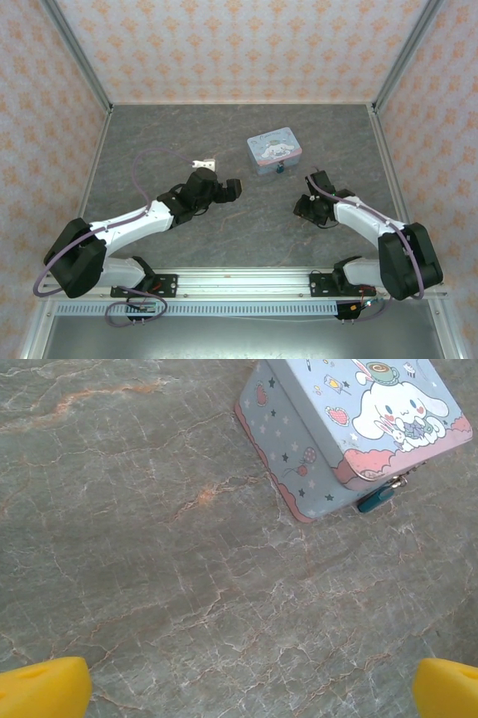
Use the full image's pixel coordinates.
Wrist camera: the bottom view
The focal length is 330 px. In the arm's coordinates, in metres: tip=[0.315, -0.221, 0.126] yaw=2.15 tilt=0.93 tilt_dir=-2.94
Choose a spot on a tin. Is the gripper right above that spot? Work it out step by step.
Tin: pixel (317, 445)
Going straight down, the gripper lands at: (166, 680)
Gap right in the image ≈ 0.076 m
Gap up in the image ≈ 0.147 m
Image right, in the arm's axes = (cos(yaw), sin(yaw)) = (cos(2.15), sin(2.15)) = (-0.547, 0.837)
Image up, in the arm's axes = (-sin(yaw), cos(yaw)) = (-0.837, -0.547)
Move = gap right × image right + gap up × image up = 0.076 × (-0.547, 0.837) + 0.147 × (-0.837, -0.547) = (-0.165, -0.017) m
Target = tip + move = (0.315, -0.221) + (-0.165, -0.017) = (0.150, -0.238) m
Distance to move = √((-0.165)² + (-0.017)²) = 0.166 m
Lined up (within 0.02 m)? 0.166 ≥ 0.02, so no
